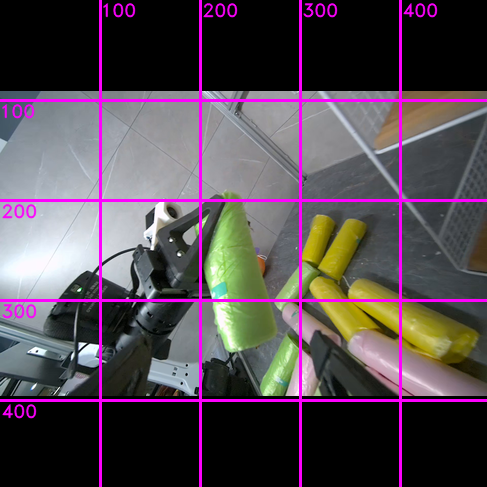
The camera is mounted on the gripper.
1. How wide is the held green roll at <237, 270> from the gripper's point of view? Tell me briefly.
Something like 4.8 centimeters.
